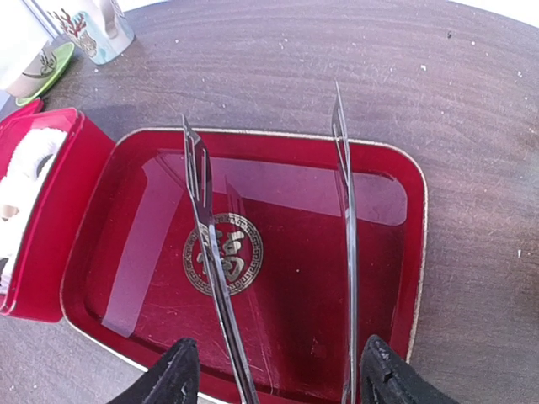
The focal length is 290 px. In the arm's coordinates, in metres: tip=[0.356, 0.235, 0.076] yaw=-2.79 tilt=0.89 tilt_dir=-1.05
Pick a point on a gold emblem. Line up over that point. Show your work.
Gold emblem: at (238, 236)
Going straight down, the gripper lands at: (300, 344)
Error right in the image ≈ -0.037 m
Error up in the image ≈ 0.068 m
Image right, in the arm's axes = (cos(yaw), sin(yaw)) = (cos(-2.79), sin(-2.79)) = (-0.939, -0.344)
Image up, in the arm's axes = (-sin(yaw), cos(yaw)) = (0.344, -0.939)
Move = error right * image right + error up * image up = -0.037 * (-0.939, -0.344) + 0.068 * (0.344, -0.939) = (0.058, -0.051) m
Target = tip + move = (0.356, 0.235) + (0.058, -0.051) = (0.414, 0.184) m
Distance to move = sqrt(0.058^2 + (-0.051)^2) = 0.077 m
Lined up to begin with (within 0.02 m)? 0.077 >= 0.02, so no
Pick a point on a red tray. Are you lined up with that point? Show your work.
Red tray: at (136, 290)
Going straight down, the gripper lands at: (300, 344)
Error right in the image ≈ -0.114 m
Error up in the image ≈ 0.031 m
Image right, in the arm's axes = (cos(yaw), sin(yaw)) = (cos(-2.79), sin(-2.79)) = (-0.939, -0.344)
Image up, in the arm's axes = (-sin(yaw), cos(yaw)) = (0.344, -0.939)
Move = error right * image right + error up * image up = -0.114 * (-0.939, -0.344) + 0.031 * (0.344, -0.939) = (0.118, 0.010) m
Target = tip + move = (0.356, 0.235) + (0.118, 0.010) = (0.474, 0.245) m
Distance to move = sqrt(0.118^2 + 0.010^2) = 0.118 m
Lined up (within 0.02 m)? 0.118 >= 0.02, so no
